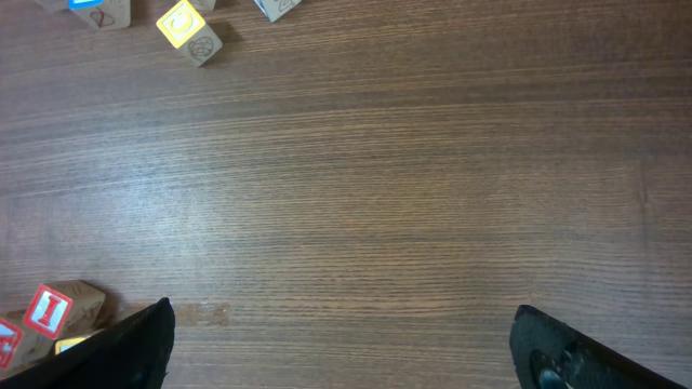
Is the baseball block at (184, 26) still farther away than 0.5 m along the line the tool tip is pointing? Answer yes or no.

no

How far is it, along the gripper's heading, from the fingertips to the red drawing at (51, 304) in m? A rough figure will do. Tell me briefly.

0.11 m along the approach axis.

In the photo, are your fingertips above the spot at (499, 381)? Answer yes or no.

Yes.

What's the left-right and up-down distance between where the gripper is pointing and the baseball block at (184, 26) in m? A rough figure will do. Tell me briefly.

I'd say 0.12 m left and 0.08 m up.

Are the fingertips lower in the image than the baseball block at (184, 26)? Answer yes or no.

Yes.

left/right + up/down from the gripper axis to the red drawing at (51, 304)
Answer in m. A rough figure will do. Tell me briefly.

Go 0.20 m left and 0.10 m down.

